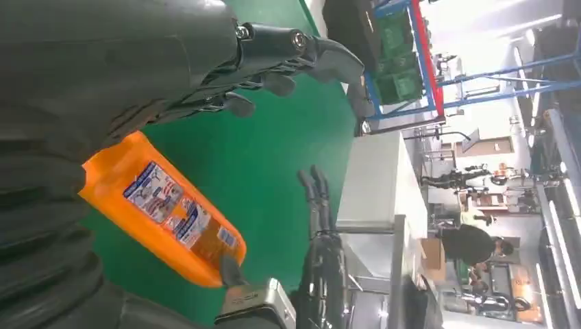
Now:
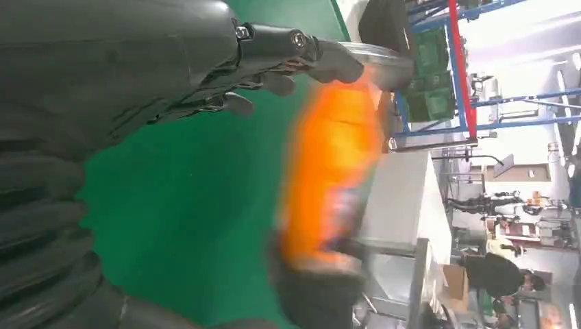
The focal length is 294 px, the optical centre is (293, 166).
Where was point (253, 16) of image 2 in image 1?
hidden
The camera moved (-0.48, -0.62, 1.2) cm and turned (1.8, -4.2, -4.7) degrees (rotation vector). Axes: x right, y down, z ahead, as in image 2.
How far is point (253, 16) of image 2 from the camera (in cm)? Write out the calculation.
Same point in image 1: hidden, so can't triangulate
Depth by eye ≈ 43.5 cm
